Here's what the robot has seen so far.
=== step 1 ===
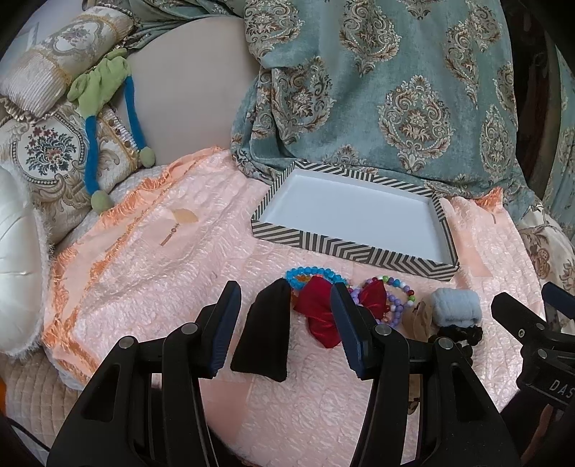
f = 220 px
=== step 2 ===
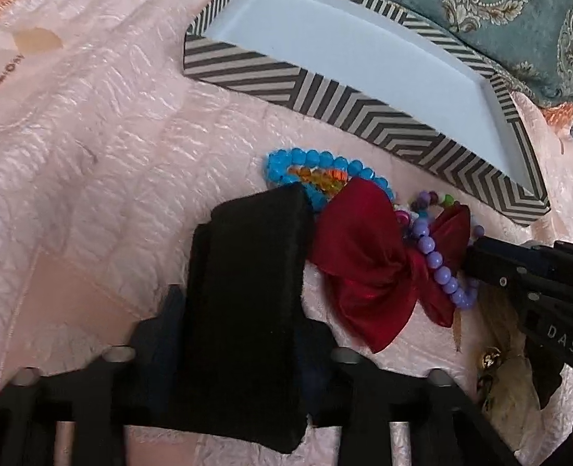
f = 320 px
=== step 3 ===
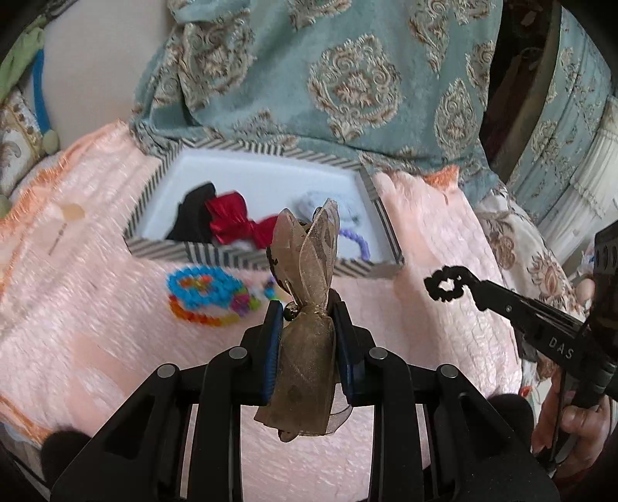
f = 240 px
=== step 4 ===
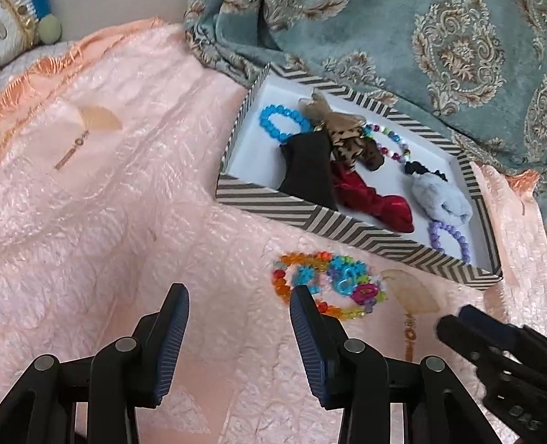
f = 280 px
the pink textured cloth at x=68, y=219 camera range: 6.5in
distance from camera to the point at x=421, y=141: 15.0in
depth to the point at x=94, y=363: 2.3in
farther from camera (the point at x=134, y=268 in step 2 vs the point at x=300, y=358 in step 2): the point at x=134, y=268 in step 2
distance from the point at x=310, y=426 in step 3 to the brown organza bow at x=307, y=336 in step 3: 1.6in
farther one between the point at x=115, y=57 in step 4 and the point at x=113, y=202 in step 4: the point at x=115, y=57 in step 4
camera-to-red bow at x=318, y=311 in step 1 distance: 9.0in
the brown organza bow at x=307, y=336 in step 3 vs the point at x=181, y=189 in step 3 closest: the brown organza bow at x=307, y=336 in step 3
